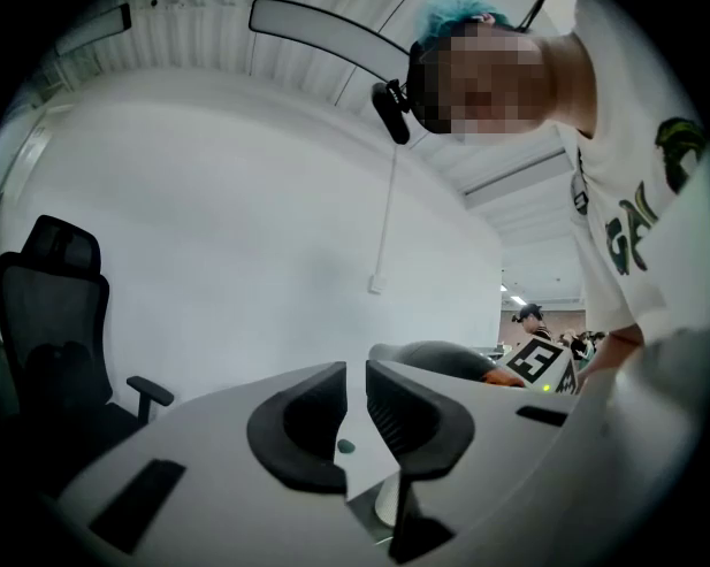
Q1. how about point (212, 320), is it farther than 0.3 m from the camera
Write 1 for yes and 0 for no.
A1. 1

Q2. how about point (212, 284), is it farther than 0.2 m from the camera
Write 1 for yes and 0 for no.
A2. 1

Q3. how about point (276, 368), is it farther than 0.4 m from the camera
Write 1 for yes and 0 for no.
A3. 1

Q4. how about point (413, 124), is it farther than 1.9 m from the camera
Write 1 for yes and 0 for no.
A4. 0

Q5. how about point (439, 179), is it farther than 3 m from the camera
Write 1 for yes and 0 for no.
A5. 0

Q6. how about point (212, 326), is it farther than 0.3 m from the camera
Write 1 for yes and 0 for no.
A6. 1

